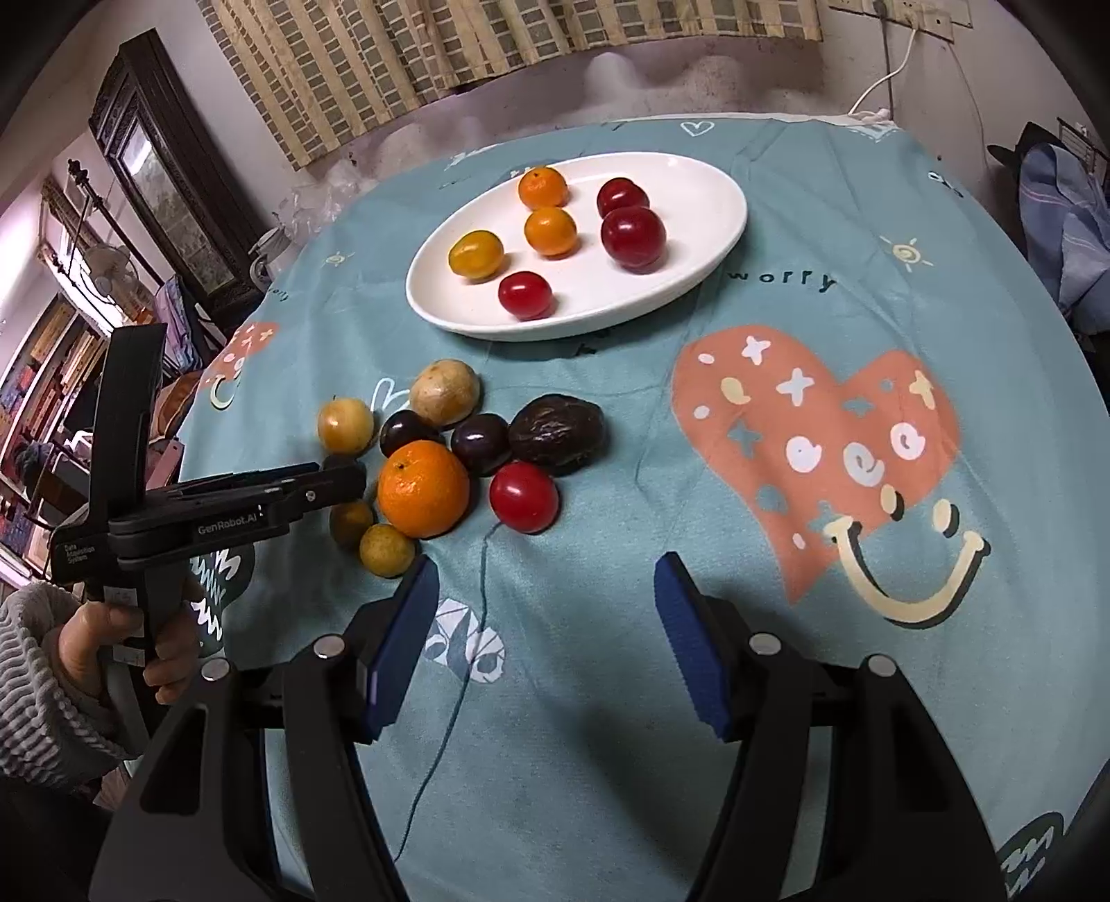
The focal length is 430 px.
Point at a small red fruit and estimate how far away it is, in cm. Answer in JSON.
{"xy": [522, 492], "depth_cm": 17.7}
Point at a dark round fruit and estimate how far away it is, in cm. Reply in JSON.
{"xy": [402, 427], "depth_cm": 21.5}
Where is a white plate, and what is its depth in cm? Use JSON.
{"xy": [699, 205], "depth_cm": 26.8}
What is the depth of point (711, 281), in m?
0.239
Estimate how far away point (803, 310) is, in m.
0.200
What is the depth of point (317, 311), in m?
0.390
